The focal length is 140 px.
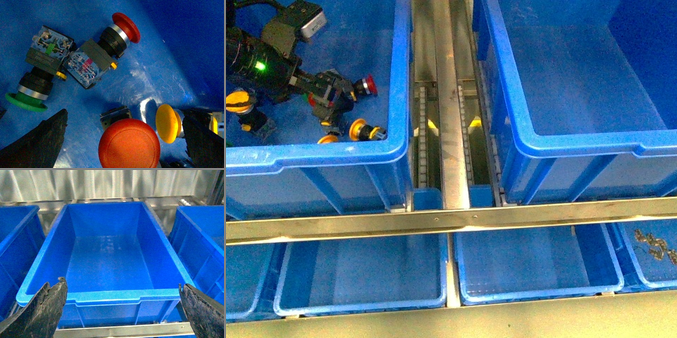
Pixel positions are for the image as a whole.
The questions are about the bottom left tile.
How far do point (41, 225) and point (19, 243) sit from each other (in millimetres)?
207

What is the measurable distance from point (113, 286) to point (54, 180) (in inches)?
37.31

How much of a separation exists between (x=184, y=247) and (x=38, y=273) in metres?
0.51

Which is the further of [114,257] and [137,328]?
[114,257]

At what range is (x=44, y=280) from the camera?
1.131 feet

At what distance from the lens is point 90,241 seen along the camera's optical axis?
0.70 meters

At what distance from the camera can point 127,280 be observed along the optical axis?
50.4 cm

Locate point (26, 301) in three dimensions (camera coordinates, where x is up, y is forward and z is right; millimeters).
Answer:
(-83, 252, -156)

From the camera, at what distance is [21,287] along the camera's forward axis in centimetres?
27.7

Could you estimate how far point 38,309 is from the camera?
71 millimetres

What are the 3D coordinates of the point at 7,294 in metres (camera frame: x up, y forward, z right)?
(-0.114, 0.406, -0.309)

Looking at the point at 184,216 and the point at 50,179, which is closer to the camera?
the point at 184,216

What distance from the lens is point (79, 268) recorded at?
55.5 cm

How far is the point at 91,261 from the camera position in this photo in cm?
58.9

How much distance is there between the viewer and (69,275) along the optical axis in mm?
523

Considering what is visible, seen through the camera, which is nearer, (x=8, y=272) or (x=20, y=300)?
(x=20, y=300)

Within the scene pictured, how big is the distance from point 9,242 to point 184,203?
107.4cm
